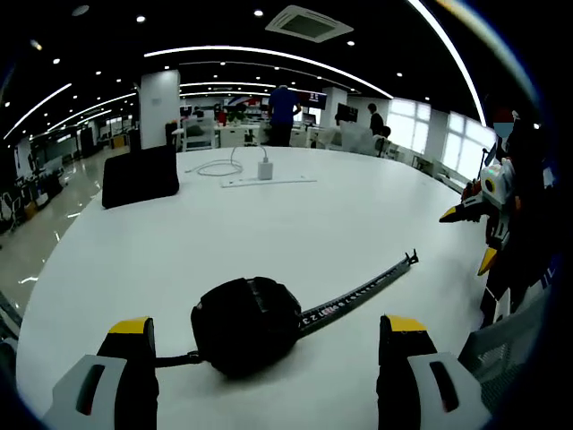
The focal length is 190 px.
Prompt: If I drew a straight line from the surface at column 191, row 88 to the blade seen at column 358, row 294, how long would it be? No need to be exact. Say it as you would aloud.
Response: six hundred seventy-three centimetres

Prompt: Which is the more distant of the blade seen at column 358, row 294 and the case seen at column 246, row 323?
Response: the blade

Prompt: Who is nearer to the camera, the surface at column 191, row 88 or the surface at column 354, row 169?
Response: the surface at column 354, row 169

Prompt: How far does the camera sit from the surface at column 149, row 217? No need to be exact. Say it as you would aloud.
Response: thirty-three centimetres

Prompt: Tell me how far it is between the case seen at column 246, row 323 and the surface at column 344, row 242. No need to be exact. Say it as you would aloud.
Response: twenty-five centimetres

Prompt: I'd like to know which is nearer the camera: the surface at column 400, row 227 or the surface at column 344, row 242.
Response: the surface at column 344, row 242

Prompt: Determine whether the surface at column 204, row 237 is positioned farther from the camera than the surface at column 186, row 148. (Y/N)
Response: N

